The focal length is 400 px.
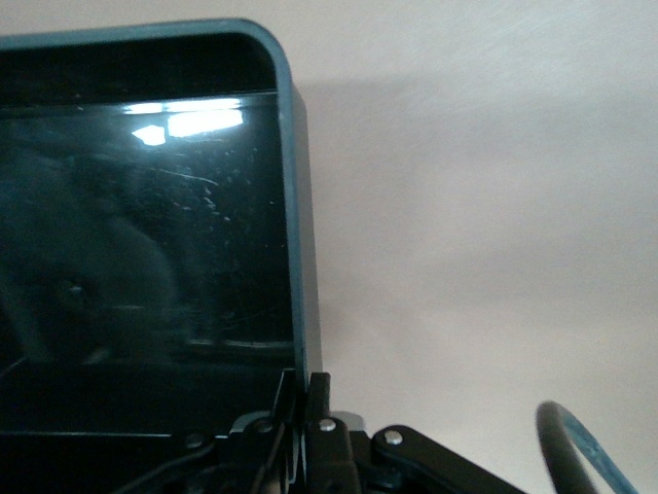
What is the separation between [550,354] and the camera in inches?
11.03

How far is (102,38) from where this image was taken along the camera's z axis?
0.104 m

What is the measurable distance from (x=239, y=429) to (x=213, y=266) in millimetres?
149

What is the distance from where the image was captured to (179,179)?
0.238 m

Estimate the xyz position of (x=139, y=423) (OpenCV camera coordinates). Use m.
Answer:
(-0.126, 0.115, 0.259)

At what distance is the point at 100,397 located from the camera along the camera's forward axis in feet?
0.901

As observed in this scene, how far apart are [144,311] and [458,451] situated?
0.253 meters

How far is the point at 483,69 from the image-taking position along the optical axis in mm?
222

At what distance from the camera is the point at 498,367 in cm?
28.3

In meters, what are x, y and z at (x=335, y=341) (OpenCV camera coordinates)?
(0.003, 0.063, 0.272)

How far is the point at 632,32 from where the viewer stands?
0.218 meters

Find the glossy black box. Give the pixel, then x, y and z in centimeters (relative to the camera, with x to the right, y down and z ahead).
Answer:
(297,226), at (-1.1, -0.7, 12.6)

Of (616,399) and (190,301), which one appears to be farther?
(616,399)

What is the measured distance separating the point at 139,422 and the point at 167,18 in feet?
0.806

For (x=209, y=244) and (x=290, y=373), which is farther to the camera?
(x=209, y=244)

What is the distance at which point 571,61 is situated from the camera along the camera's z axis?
222 millimetres

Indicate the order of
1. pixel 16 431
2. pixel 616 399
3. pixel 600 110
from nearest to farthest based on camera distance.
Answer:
pixel 600 110
pixel 16 431
pixel 616 399

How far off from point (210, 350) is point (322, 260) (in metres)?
0.109
